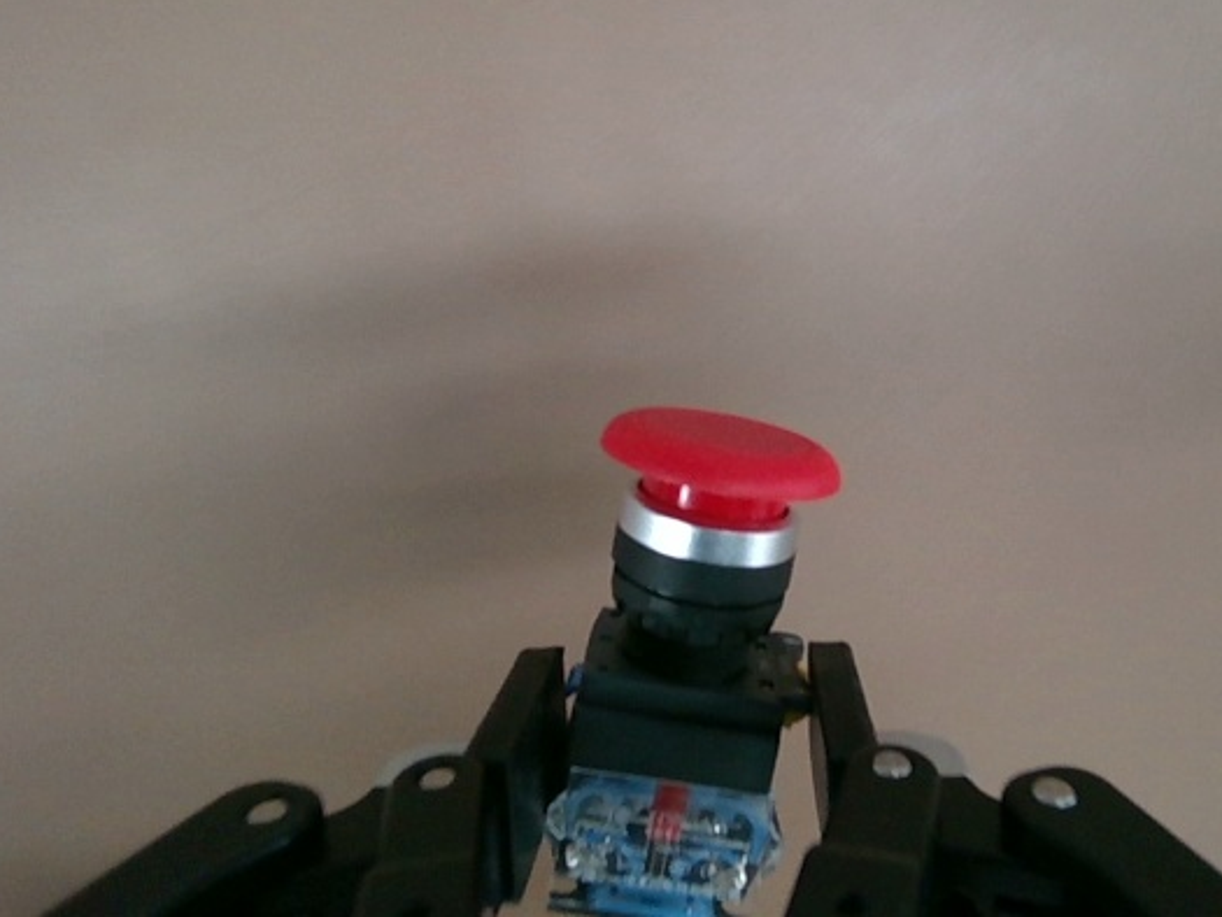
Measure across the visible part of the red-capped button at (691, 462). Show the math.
Real size ≈ 3.9 cm
Edges: (601, 442), (830, 495)
Size in the image = sqrt((830 - 601)^2 + (495 - 442)^2) = 235 px
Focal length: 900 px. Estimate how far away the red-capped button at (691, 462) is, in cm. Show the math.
Depth = focal length * real size / size in the image = 900 * 3.9 / 235 = 14.9 cm
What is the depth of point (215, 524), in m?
0.385
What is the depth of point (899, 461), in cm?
38.7
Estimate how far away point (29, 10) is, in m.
0.346
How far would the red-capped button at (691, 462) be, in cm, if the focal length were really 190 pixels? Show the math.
Depth = focal length * real size / size in the image = 190 * 3.9 / 235 = 3.2 cm
